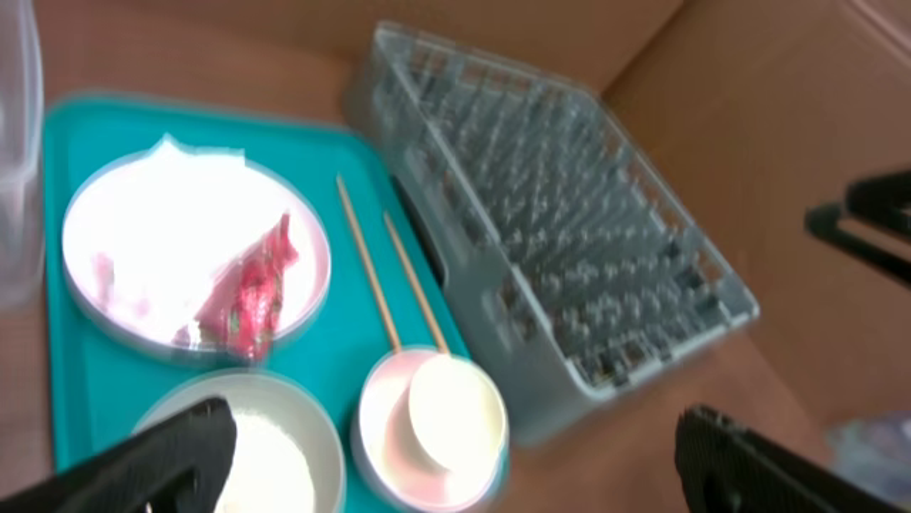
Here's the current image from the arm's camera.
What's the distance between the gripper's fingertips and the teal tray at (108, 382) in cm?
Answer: Approximately 29.5 centimetres.
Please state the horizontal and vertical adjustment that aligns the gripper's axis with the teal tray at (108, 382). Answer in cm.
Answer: Left 21.9 centimetres, then down 12.5 centimetres.
